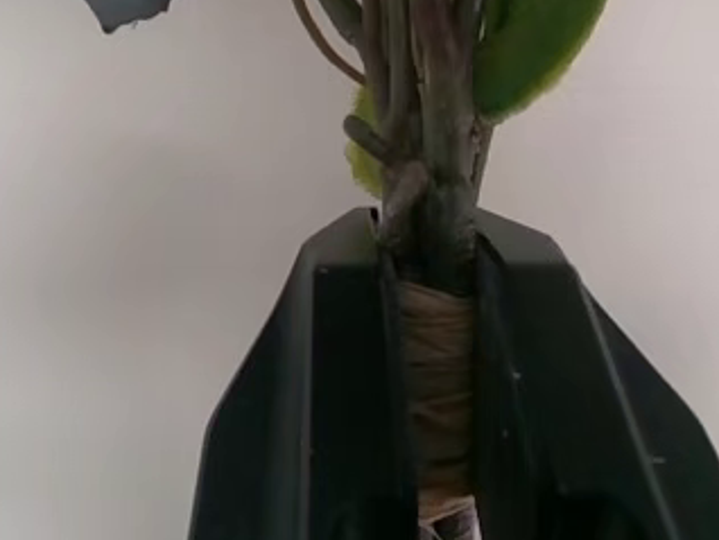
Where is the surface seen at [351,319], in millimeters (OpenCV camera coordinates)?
(-1, 4, 73)

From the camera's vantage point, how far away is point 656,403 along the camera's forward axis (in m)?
0.072

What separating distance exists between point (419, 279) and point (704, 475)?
0.032 m

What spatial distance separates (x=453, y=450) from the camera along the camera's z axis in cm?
8.3

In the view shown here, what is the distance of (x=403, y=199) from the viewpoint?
90 mm

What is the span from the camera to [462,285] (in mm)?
89

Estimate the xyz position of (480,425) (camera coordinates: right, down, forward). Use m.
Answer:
(0.011, 0.014, 0.081)

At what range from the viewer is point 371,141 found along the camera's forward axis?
95mm

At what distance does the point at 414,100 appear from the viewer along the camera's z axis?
91 millimetres

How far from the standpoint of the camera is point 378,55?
0.313 feet

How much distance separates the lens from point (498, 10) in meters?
0.090

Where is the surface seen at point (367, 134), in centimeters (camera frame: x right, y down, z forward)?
(0.1, -1.5, 9.6)

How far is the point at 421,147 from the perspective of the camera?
0.090 metres
